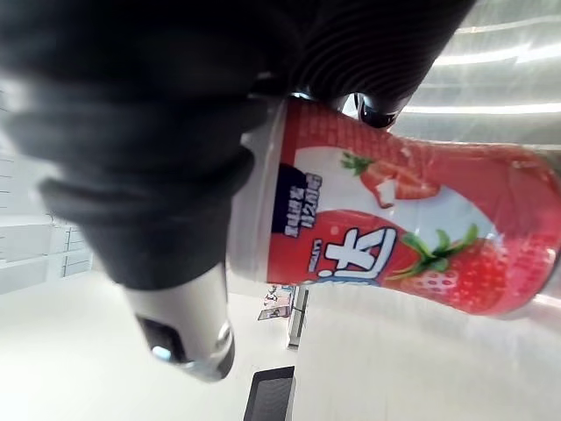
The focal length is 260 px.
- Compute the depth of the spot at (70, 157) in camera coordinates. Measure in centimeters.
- I'd say 4.7 cm.
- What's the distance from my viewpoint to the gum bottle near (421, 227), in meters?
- 0.082 m, roughly.
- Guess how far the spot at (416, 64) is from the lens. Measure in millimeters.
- That's 72 mm.
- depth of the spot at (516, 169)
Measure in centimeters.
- The depth is 8.3 cm.
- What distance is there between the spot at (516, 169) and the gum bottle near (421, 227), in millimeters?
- Around 36 mm.
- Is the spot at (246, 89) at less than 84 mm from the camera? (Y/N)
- Y
